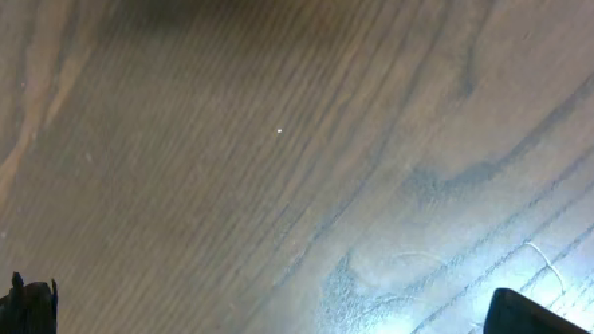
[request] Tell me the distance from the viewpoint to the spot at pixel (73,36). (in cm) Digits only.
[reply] 23.7
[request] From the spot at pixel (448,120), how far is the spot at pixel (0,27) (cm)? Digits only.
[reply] 25.6
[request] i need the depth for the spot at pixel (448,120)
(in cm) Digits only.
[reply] 22.0
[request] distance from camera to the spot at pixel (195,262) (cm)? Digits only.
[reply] 24.7
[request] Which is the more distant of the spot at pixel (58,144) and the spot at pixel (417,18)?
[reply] spot at pixel (58,144)
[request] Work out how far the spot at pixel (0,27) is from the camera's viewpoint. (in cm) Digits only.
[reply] 24.2
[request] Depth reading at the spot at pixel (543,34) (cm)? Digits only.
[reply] 20.9
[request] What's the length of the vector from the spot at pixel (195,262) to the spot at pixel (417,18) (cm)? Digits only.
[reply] 17.6
